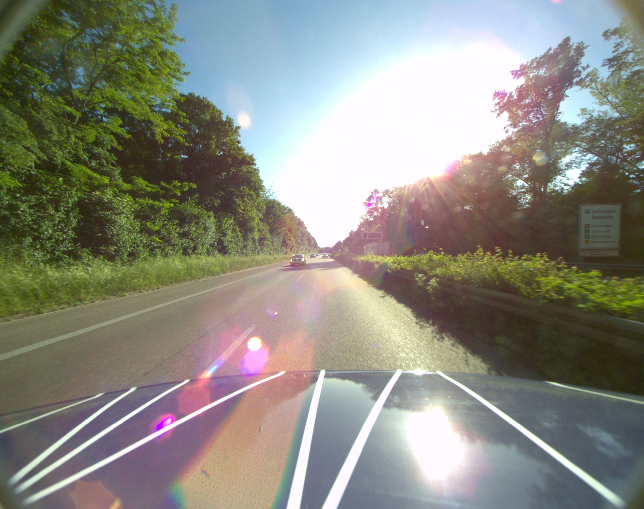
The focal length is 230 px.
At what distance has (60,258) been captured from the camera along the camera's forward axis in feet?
36.5

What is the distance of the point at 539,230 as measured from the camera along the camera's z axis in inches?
840

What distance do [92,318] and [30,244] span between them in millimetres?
6946

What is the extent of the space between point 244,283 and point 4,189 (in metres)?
10.0

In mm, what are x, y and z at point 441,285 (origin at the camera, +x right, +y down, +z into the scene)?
(3012, 728, 5740)

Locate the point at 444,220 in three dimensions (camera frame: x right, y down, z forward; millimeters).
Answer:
(20026, -6040, 37510)

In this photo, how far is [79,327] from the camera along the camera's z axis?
5601 millimetres

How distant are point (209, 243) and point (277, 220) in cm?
3789

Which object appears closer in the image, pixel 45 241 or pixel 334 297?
pixel 334 297

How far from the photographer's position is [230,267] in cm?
2028

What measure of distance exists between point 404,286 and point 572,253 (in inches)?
700

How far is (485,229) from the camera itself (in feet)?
92.5

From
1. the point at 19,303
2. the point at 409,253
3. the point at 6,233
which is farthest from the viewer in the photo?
the point at 409,253

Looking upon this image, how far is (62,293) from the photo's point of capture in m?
7.31

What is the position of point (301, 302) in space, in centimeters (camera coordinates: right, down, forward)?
(-73, 154, 764)

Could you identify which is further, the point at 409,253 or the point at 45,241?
the point at 409,253

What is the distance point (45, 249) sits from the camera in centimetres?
1013

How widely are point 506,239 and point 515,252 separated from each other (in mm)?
2537

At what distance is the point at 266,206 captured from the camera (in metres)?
51.8

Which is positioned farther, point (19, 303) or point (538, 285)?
point (19, 303)

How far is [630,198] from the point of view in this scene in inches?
611

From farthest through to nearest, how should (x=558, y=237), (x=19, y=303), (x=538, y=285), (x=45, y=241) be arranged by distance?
(x=558, y=237)
(x=45, y=241)
(x=19, y=303)
(x=538, y=285)

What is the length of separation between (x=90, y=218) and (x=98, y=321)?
33.2ft
